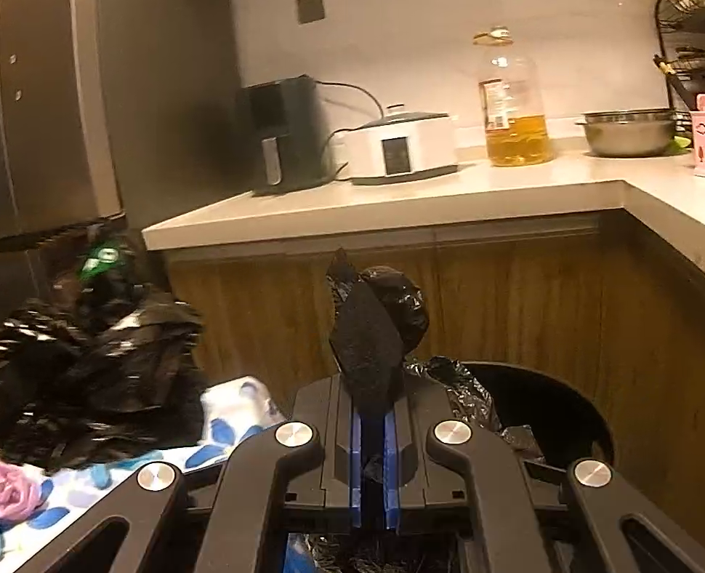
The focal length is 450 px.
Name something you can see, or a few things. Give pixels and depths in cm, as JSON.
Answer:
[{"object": "air fryer", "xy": [284, 132], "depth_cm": 111.4}, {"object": "round black trash bin", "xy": [546, 408], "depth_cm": 32.7}, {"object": "oil bottle", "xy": [512, 102], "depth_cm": 93.9}, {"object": "steel bowl", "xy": [625, 129], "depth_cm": 86.0}, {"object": "countertop", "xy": [517, 191], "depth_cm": 68.8}, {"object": "white cooker", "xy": [400, 146], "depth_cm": 95.7}]

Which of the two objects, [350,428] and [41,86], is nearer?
[350,428]

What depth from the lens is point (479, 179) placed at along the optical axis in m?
0.849

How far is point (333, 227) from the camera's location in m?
0.807

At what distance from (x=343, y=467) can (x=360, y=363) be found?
2.7 cm

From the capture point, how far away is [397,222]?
2.525 ft

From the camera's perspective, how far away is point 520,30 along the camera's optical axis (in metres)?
1.050

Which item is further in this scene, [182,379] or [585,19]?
[585,19]

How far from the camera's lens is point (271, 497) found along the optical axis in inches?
2.64

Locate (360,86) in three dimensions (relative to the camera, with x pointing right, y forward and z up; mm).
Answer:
(22, 1237, 590)

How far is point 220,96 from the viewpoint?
4.018 feet

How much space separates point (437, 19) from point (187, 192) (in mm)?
855

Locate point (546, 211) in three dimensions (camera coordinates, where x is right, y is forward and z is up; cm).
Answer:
(32.0, 68.3, 11.8)

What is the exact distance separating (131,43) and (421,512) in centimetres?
112.5

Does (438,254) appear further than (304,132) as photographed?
No

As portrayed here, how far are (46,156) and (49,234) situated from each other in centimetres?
18.7

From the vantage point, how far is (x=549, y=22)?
1.014 metres

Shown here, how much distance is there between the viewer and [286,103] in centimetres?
110.8
